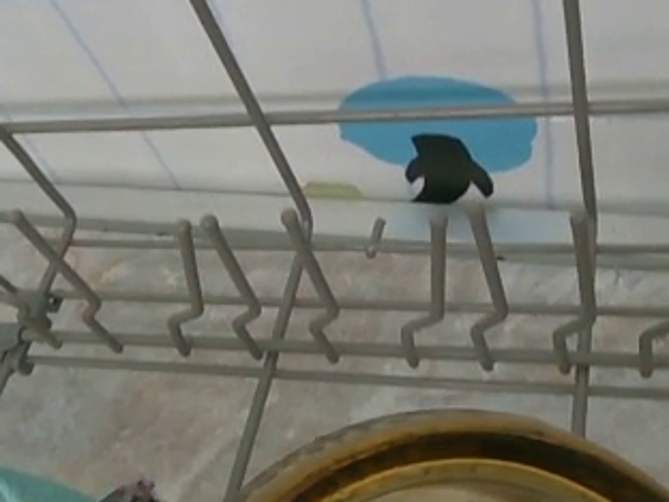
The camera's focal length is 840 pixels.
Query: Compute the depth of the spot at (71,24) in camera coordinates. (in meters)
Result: I'd estimate 0.378 m.
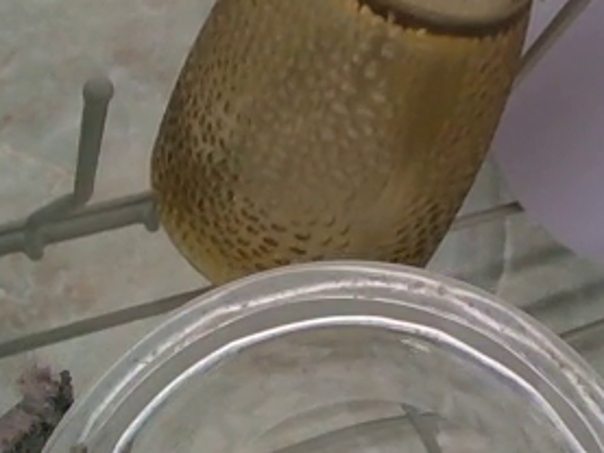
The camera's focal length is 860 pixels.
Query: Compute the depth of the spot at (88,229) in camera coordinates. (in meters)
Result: I'd estimate 0.235 m.
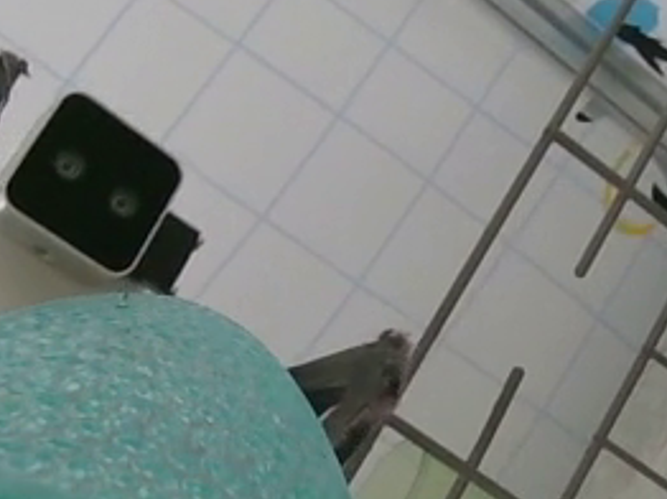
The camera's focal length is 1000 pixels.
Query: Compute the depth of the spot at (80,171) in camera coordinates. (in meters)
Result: I'd estimate 0.278 m.
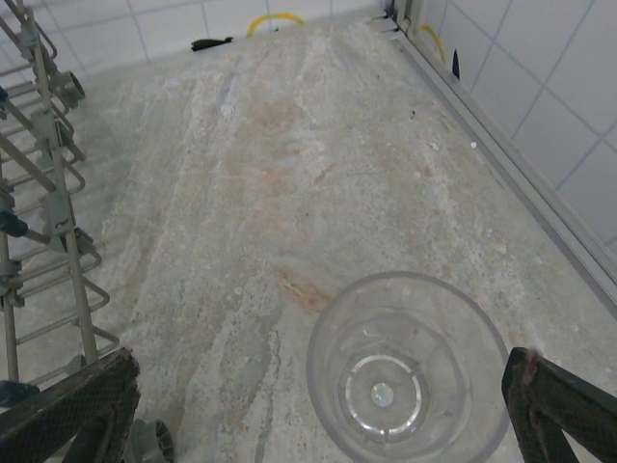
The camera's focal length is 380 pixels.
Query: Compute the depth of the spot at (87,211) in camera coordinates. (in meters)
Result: I'd estimate 0.310 m.
